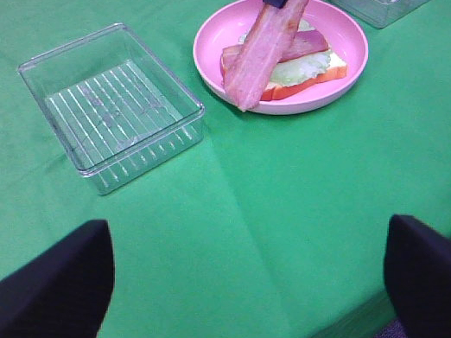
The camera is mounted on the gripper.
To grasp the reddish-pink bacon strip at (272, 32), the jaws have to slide right.
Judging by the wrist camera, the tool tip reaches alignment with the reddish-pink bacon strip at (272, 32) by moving up.
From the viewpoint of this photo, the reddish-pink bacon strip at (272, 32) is 426 mm away.
